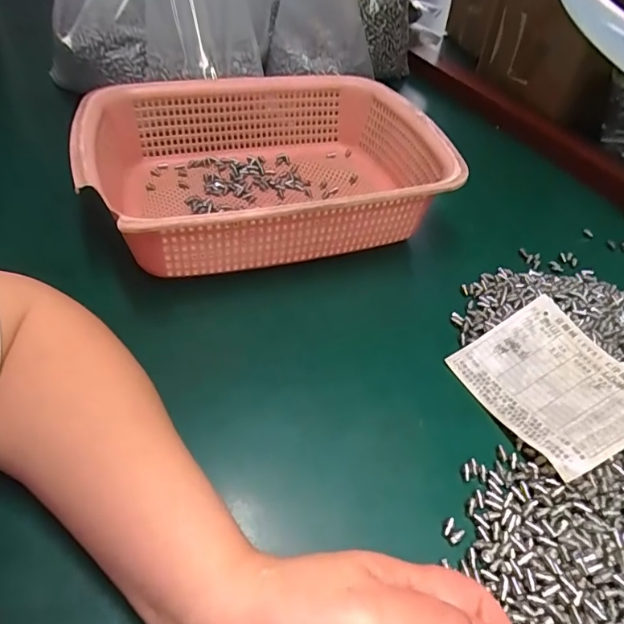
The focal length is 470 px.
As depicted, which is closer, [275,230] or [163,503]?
[163,503]

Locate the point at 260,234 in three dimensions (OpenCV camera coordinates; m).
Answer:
(-0.037, -0.057, 0.344)

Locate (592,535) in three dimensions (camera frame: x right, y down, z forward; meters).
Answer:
(0.148, 0.118, 0.250)

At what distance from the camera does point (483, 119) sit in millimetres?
613

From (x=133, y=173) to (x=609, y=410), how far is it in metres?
0.433

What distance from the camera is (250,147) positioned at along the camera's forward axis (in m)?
0.507

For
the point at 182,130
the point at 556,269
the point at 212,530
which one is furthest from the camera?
the point at 182,130

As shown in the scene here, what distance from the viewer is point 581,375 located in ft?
1.017

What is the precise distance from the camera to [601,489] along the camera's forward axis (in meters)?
0.270

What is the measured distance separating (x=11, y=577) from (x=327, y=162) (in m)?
0.442

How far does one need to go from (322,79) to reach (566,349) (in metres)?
0.356

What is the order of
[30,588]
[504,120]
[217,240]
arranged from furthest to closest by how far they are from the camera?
[504,120], [217,240], [30,588]

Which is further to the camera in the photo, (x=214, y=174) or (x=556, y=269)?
(x=214, y=174)

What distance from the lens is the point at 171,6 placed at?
1.660ft

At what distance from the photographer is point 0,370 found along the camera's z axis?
230mm

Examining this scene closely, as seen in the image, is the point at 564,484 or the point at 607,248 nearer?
the point at 564,484

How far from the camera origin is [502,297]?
38.2 centimetres

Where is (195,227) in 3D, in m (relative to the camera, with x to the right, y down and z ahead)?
(-0.078, -0.057, 0.316)

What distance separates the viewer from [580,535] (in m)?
0.251

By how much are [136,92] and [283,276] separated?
0.236m

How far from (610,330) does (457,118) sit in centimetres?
42.2

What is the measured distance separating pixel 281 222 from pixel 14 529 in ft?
0.783

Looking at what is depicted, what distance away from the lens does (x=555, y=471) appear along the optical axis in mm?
276
